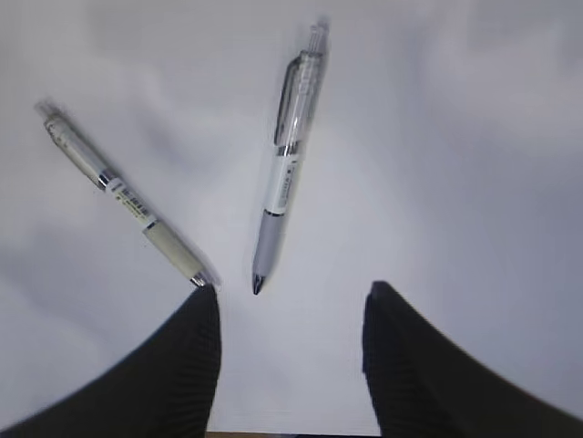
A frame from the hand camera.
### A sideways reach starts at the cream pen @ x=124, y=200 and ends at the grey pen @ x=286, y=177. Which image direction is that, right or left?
Right

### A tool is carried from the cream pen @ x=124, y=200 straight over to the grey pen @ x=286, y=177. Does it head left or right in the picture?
Right

